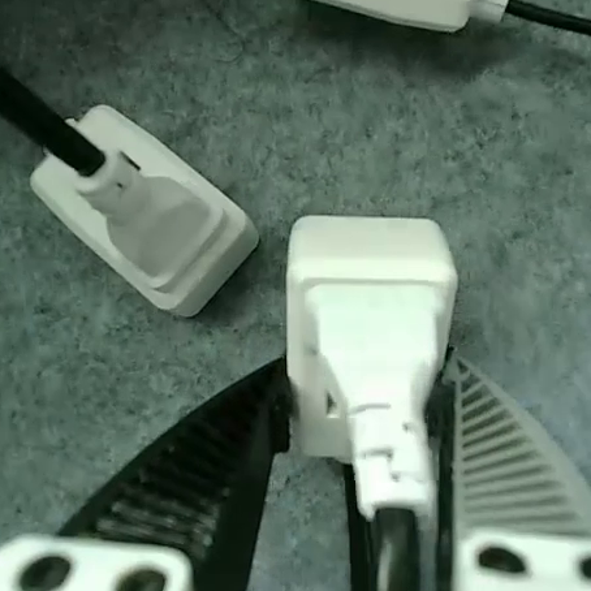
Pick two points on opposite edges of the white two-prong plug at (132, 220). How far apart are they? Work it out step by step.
Physical span ≈ 2.8 cm
Edge pixels: (101, 256), (184, 162)
Span in pixels = √((184 − 101)² + (256 − 162)²) = 125 px
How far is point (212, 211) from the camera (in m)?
0.130
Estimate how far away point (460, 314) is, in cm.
14.3
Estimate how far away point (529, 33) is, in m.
0.151
